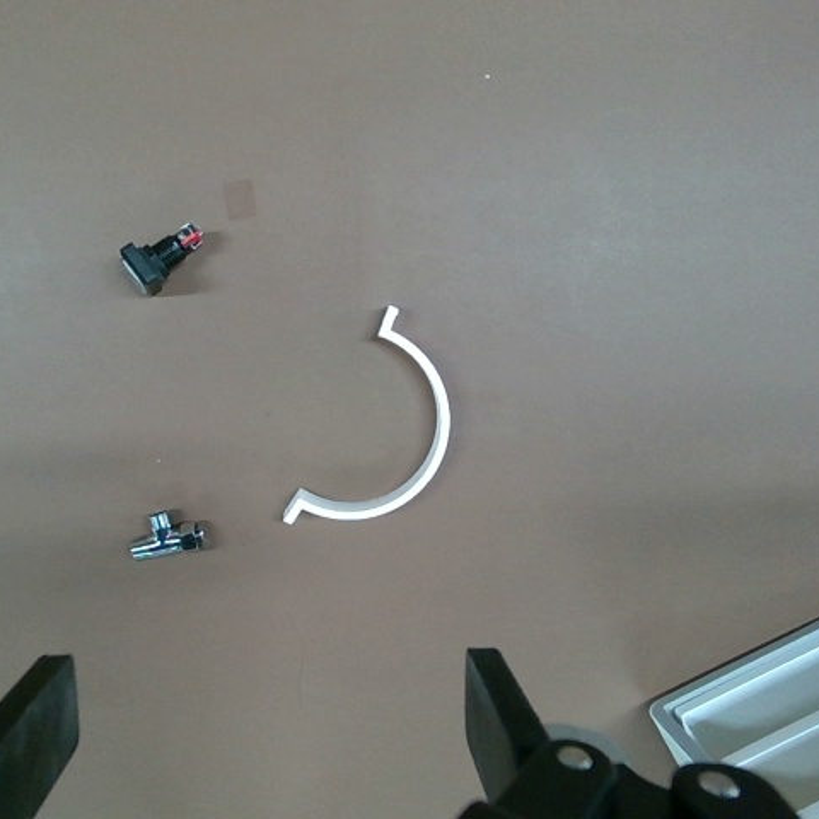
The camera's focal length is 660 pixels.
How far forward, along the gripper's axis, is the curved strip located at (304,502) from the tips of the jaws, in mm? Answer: 367 mm along the approach axis.
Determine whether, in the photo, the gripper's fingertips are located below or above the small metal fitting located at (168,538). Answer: In the photo, the gripper's fingertips are below the small metal fitting located at (168,538).
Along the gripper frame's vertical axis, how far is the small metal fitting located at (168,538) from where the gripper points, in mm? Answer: You'd move 71 mm down.
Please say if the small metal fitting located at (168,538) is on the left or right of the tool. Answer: Should be left.
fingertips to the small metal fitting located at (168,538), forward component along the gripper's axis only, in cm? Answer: Roughly 37.7 cm ahead of the tips.
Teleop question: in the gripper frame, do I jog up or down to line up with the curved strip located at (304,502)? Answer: It's down.
